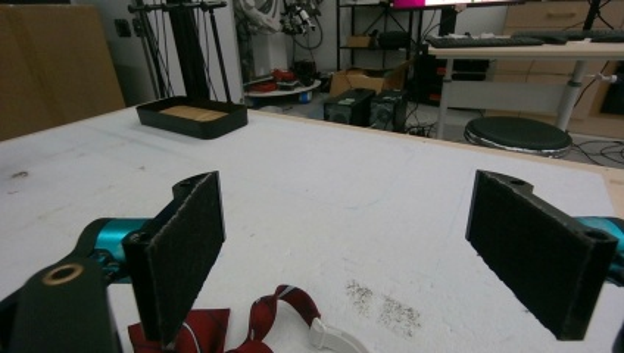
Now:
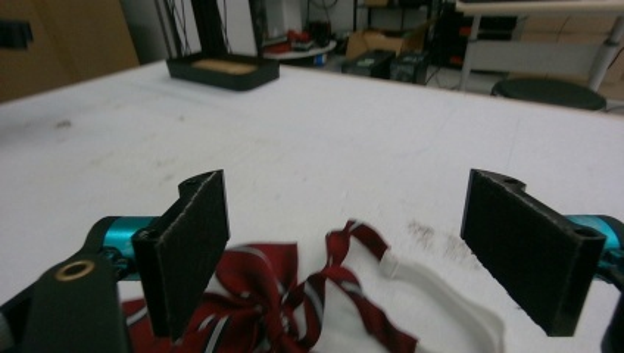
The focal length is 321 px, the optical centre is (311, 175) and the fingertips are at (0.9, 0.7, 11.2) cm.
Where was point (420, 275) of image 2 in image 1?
[347, 346]
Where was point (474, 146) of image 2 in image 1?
[426, 196]
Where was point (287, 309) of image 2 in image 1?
out of view
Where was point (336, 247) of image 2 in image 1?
[260, 318]
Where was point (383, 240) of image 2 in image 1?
[314, 306]
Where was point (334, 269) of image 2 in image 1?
[253, 346]
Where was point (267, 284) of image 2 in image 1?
out of view
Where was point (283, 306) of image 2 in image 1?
out of view
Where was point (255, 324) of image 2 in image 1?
out of view
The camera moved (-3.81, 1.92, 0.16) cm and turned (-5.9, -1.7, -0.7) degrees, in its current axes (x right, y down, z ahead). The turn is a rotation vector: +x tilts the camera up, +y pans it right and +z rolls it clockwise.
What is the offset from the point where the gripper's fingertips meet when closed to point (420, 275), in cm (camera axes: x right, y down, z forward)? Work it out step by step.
Same point in image 1: (347, 346)
Lens distortion: small
With the camera's turn undone = (347, 346) rotated by (5.9, 1.7, 0.7) degrees = (353, 307)
Parallax in x = 353 - 420 = -67 px
Pixels from centre = 353 - 311 = 42 px
Depth = (focal length × move right - pixels from centre × move ahead) / parallax = (321 × (-3.81) - 42 × 0.16) / (-67) = (-1223.01 - 6.72) / (-67) = -1229.73 / (-67) = 18.4 cm
Right of the camera = (x - centre x) × depth / focal length = (420 - 311) × 18.4 / 321 = 6.2 cm
Down from the camera = (y - centre y) × depth / focal length = (275 - 175) × 18.4 / 321 = 5.7 cm
From the fingertips = (right, down, depth) - fingertips = (6.2, 5.7, 18.4) - (0.9, 0.7, 11.2) = (5.3, 5.0, 7.2) cm
Would closing now pinch that exact spot? no
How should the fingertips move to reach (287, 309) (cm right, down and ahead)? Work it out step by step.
Same point in image 1: out of view, so can't triangulate
Estimated depth ≈ 16.3 cm
Right of the camera = (x - centre x) × depth / focal length = (287 - 311) × 16.3 / 321 = -1.2 cm
Down from the camera = (y - centre y) × depth / focal length = (309 - 175) × 16.3 / 321 = 6.8 cm
From the fingertips = (right, down, depth) - fingertips = (-1.2, 6.8, 16.3) - (0.9, 0.7, 11.2) = (-2.1, 6.1, 5.1) cm
Would closing now pinch that exact spot? no
